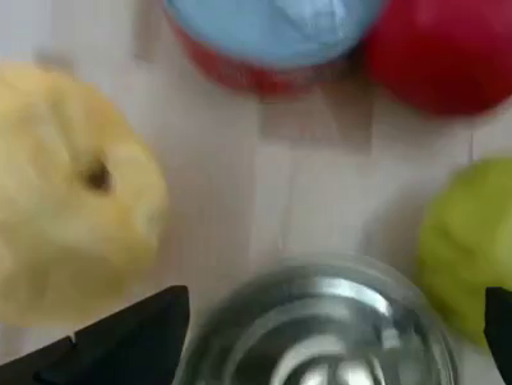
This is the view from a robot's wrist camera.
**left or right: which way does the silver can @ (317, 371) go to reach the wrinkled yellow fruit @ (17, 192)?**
Left.

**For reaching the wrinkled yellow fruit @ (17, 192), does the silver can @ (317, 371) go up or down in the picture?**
Up.

